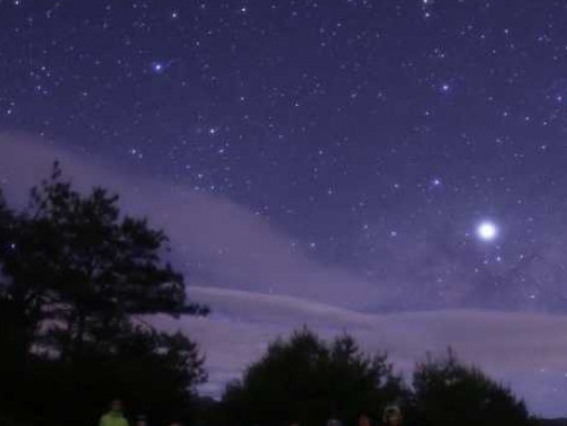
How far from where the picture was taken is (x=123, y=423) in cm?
1768

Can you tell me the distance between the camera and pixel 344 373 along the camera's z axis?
136 ft

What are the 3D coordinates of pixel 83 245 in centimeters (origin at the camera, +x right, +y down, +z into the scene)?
(-900, 146, 4197)

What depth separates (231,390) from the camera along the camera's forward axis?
4392 centimetres

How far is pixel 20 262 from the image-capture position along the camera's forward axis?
138 ft

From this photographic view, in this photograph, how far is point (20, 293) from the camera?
4157 cm

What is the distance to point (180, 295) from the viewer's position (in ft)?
139

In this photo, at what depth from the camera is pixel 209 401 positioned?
145 feet

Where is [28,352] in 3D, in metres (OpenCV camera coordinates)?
(-10.78, 5.97, 39.77)

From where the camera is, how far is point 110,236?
42.6 m

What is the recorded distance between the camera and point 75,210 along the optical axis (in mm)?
42751
